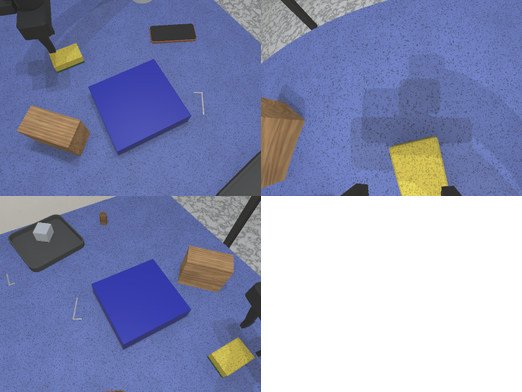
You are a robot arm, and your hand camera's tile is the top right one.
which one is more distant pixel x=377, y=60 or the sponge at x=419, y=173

pixel x=377, y=60

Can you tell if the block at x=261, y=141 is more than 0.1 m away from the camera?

yes

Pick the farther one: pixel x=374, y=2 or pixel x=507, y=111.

pixel x=374, y=2

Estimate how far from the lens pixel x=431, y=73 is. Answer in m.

0.210

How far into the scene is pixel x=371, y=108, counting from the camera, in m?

0.214

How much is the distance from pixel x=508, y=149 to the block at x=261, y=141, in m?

0.329

